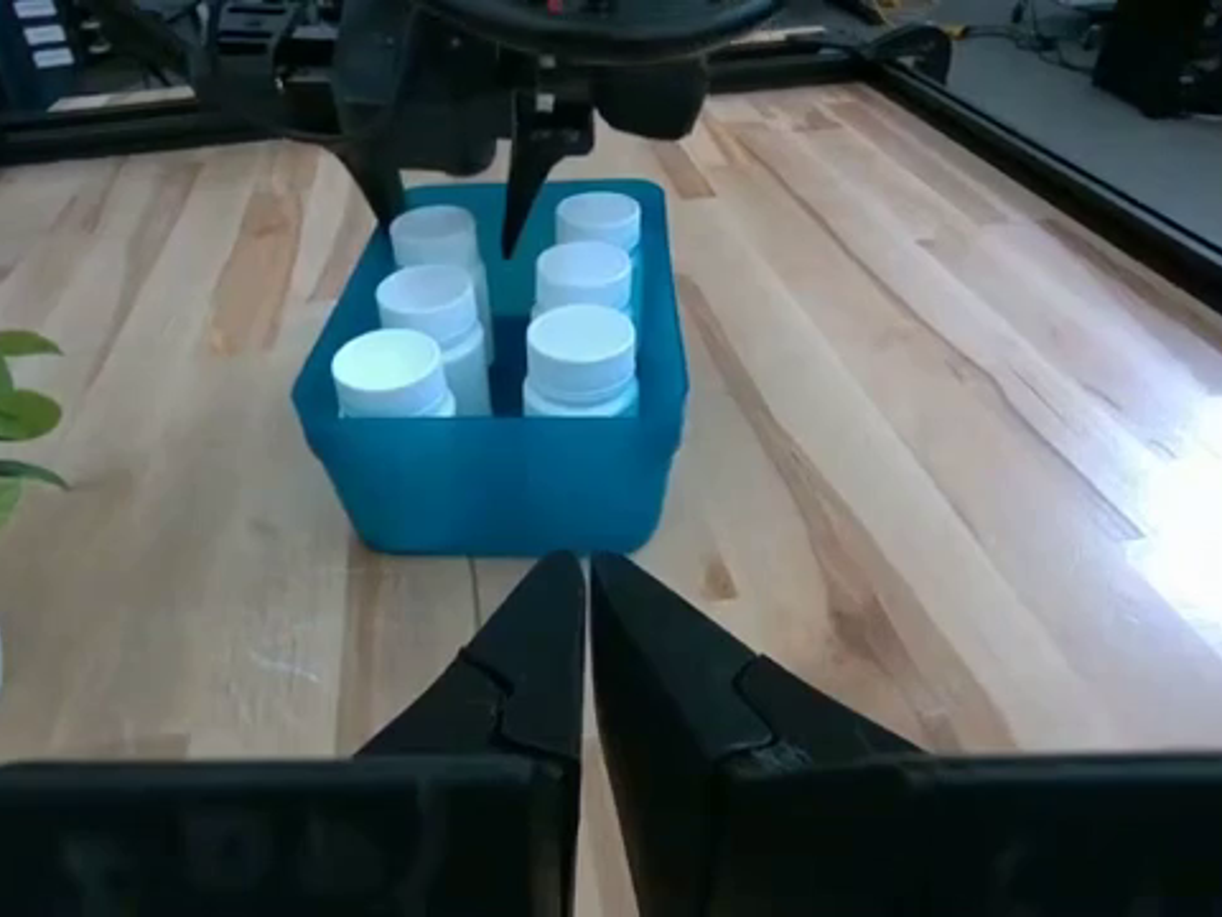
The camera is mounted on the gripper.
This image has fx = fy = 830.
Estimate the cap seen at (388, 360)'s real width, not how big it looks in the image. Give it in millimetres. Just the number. 35
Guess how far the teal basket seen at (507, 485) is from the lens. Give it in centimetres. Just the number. 26.6
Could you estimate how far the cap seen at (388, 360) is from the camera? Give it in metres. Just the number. 0.270
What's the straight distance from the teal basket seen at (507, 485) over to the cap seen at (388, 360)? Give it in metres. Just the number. 0.056
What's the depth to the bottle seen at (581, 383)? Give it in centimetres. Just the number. 26.2
